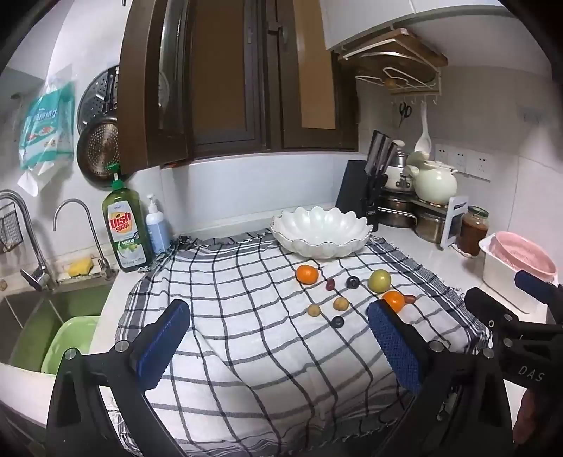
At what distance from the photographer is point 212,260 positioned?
55.5cm

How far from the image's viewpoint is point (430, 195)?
1.770 feet

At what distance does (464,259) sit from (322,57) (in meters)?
0.915

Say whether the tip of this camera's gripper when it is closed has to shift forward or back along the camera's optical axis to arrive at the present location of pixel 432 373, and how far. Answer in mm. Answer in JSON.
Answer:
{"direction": "back", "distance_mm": 81}

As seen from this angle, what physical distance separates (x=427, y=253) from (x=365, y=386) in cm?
48.0

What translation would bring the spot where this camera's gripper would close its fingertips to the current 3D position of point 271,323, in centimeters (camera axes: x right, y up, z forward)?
(-1.3, -11.0, 21.9)

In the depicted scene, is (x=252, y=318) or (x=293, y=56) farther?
(x=293, y=56)

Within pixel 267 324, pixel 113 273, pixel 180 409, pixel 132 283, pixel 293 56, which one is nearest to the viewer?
pixel 180 409

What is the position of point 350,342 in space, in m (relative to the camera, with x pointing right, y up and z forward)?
(0.112, -0.163, 0.297)

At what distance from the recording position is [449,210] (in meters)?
0.480

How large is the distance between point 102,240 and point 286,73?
0.845m

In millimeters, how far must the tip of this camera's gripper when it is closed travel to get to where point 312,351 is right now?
215

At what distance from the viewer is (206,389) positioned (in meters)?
0.227

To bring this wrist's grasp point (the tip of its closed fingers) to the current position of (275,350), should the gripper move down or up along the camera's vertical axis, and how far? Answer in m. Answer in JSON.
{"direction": "down", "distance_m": 0.133}

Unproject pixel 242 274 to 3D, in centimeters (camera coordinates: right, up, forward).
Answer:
(-8.5, -8.2, 49.3)

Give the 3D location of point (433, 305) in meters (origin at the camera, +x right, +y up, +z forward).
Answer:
(0.309, -0.133, 0.337)

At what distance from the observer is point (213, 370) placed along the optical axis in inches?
10.12

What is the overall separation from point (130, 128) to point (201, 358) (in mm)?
391

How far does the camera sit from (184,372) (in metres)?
0.249

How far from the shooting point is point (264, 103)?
66.9cm

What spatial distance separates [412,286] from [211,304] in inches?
16.81

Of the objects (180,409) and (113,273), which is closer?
(180,409)

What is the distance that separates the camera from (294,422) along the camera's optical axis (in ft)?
0.620

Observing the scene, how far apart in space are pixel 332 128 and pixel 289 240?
56.5cm

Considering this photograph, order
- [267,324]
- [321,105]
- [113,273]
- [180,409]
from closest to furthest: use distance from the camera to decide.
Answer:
1. [180,409]
2. [267,324]
3. [113,273]
4. [321,105]

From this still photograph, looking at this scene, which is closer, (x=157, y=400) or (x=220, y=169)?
(x=157, y=400)

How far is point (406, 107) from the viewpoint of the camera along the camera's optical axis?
23.29 inches
